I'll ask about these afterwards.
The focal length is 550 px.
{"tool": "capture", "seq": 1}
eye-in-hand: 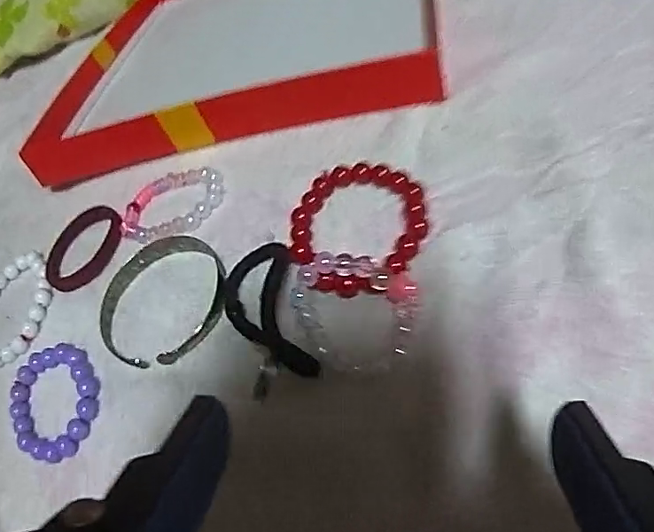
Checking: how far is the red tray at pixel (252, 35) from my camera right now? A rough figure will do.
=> 36 cm, roughly.
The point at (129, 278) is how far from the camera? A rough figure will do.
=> Roughly 24 cm from the viewpoint.
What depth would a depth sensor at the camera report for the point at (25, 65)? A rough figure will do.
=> The point at (25, 65) sits about 57 cm away.
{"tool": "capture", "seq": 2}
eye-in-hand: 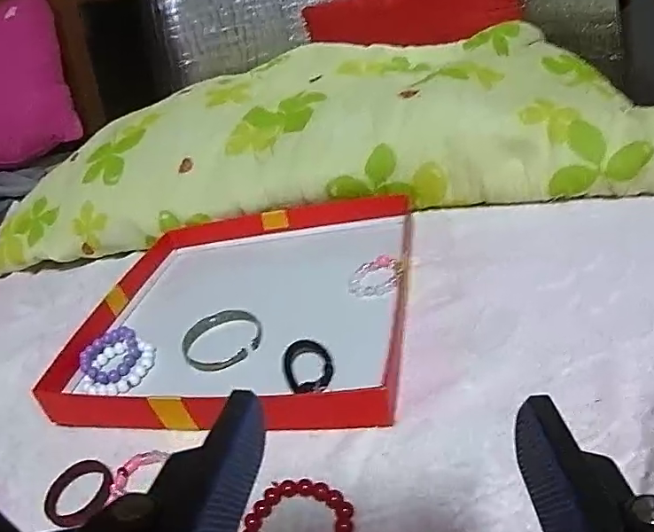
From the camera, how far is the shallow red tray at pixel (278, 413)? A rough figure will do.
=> I'd estimate 31 cm.
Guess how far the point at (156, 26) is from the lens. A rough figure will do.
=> 115 cm, roughly.
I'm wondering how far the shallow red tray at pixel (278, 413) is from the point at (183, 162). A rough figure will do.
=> roughly 38 cm
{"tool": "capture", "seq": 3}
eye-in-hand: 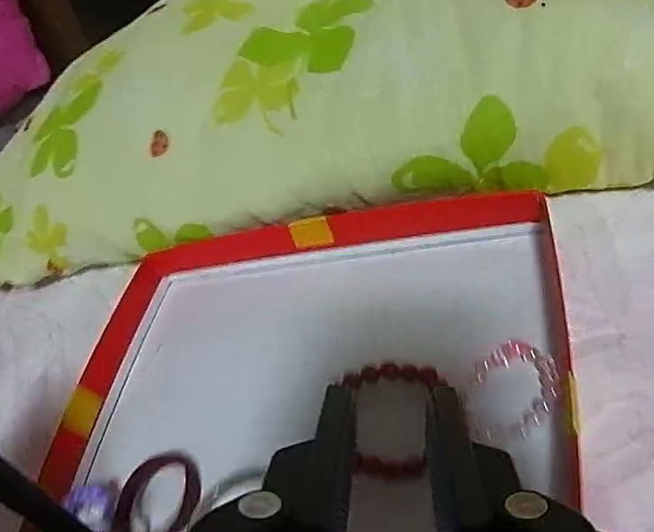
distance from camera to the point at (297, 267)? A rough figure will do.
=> 34 cm or so.
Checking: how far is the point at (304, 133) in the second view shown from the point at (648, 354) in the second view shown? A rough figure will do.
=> Straight line: 40 cm.
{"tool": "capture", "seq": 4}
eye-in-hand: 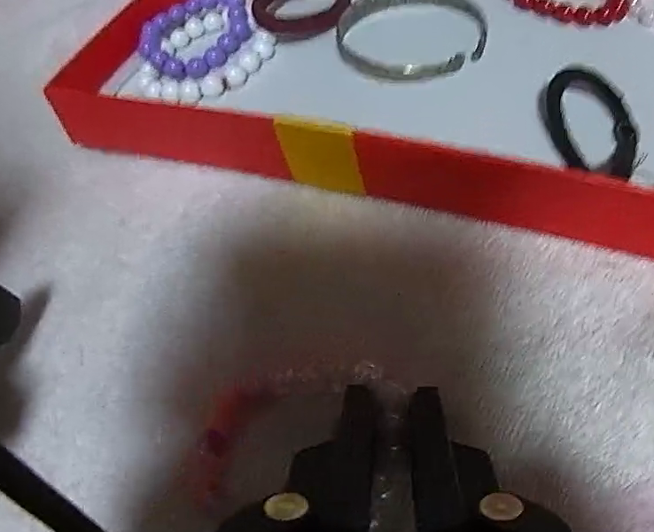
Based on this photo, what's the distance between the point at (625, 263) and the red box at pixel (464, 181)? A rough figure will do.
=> Around 5 cm.
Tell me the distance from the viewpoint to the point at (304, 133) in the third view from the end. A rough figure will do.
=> Estimated at 56 cm.
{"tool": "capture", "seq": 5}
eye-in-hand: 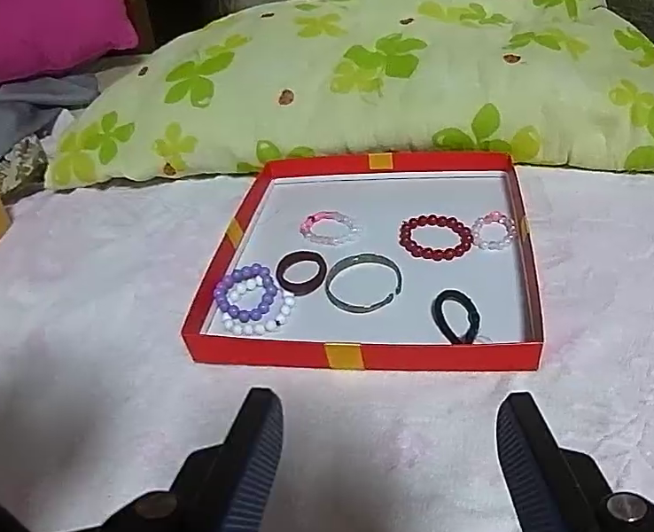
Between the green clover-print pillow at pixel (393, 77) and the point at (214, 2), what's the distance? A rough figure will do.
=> About 78 cm, straight-line.
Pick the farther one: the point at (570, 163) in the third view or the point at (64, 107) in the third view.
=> The point at (64, 107) in the third view.
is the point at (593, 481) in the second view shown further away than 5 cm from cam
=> yep
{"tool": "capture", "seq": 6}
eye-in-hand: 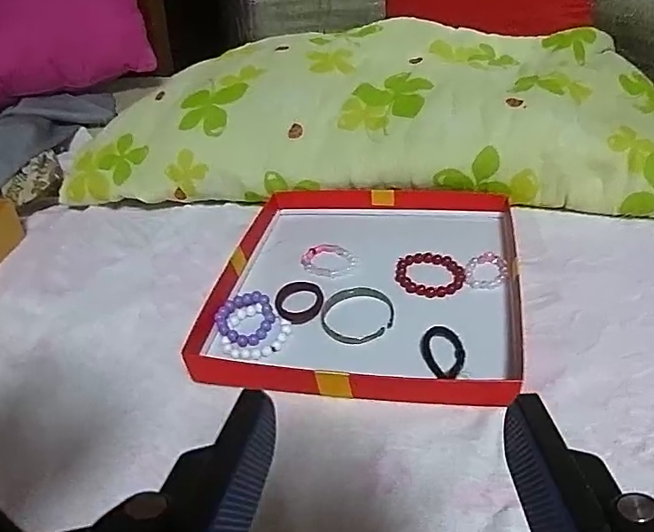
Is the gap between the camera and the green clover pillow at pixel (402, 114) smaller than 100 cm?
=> yep
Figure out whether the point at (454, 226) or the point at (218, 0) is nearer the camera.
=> The point at (454, 226) is in front.
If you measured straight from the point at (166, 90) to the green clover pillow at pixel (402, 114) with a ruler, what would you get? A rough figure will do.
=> Around 38 cm.
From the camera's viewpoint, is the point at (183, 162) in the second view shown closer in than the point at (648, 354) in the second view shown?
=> nope
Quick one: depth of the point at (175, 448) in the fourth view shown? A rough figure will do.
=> The point at (175, 448) in the fourth view shown sits about 14 cm away.
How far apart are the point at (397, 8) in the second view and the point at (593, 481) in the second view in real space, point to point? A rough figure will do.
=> Around 100 cm.
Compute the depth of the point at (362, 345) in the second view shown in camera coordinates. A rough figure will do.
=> Roughly 37 cm.
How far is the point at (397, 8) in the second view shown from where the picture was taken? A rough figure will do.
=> Roughly 94 cm.
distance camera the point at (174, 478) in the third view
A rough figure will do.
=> Roughly 26 cm from the viewpoint.
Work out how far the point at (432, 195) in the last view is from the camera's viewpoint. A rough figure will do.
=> It's about 59 cm away.
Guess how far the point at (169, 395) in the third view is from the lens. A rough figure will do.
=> I'd estimate 30 cm.
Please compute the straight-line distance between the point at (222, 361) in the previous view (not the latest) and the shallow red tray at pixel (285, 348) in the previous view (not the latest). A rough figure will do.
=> Estimated: 6 cm.
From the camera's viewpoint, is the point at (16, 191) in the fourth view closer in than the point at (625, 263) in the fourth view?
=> nope
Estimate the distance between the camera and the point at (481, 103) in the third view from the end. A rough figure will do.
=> I'd estimate 19 cm.
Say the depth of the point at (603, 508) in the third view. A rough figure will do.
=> Roughly 18 cm from the viewpoint.
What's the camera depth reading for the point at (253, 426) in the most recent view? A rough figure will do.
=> Approximately 11 cm.
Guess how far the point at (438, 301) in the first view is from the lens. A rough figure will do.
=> 18 cm or so.
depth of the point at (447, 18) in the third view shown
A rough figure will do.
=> 29 cm or so.
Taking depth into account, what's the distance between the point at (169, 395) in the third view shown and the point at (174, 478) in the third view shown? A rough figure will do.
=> That's roughly 6 cm.
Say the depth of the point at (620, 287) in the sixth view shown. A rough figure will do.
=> That's 47 cm.
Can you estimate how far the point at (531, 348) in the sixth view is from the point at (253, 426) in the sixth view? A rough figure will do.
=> I'd say 37 cm.
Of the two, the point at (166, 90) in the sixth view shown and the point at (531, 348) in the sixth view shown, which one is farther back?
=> I think the point at (166, 90) in the sixth view shown.
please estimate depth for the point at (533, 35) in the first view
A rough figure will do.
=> The camera is 28 cm from the point at (533, 35) in the first view.
